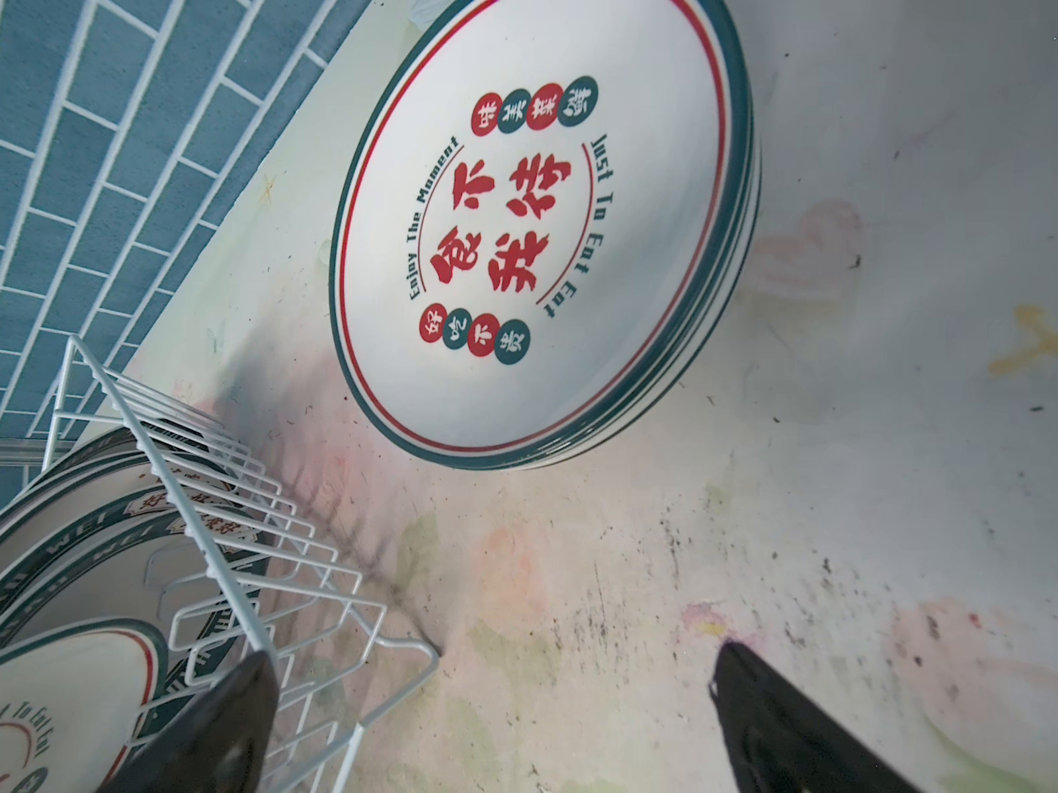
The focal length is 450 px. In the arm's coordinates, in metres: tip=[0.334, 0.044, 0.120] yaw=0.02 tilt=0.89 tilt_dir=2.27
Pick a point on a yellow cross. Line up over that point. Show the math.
Yellow cross: at (1019, 361)
Where the gripper would land: (651, 590)
Offset right in the picture ≈ 0.108 m
Offset up in the picture ≈ 0.069 m
Picture right, in the arm's axes = (cos(yaw), sin(yaw)) = (cos(0.02), sin(0.02)) = (1.000, 0.020)
Picture up, in the arm's axes = (-sin(yaw), cos(yaw)) = (-0.020, 1.000)
Move = offset right × picture right + offset up × picture up = 0.108 × (1.000, 0.020) + 0.069 × (-0.020, 1.000) = (0.107, 0.071) m
Goal = tip + move = (0.334, 0.044) + (0.107, 0.071) = (0.441, 0.115) m
Distance to move = √(0.107² + 0.071²) = 0.128 m
Lined up to begin with (within 0.02 m)? 0.128 ≥ 0.02, so no
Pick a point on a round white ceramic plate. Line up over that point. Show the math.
Round white ceramic plate: at (561, 119)
Where the gripper would land: (651, 590)
Offset right in the picture ≈ -0.009 m
Offset up in the picture ≈ 0.176 m
Picture right, in the arm's axes = (cos(yaw), sin(yaw)) = (cos(0.02), sin(0.02)) = (1.000, 0.020)
Picture up, in the arm's axes = (-sin(yaw), cos(yaw)) = (-0.020, 1.000)
Move = offset right × picture right + offset up × picture up = -0.009 × (1.000, 0.020) + 0.176 × (-0.020, 1.000) = (-0.013, 0.176) m
Goal = tip + move = (0.334, 0.044) + (-0.013, 0.176) = (0.321, 0.220) m
Distance to move = √((-0.013)² + 0.176²) = 0.176 m
Lined up to begin with (within 0.02 m)? 0.176 ≥ 0.02, so no
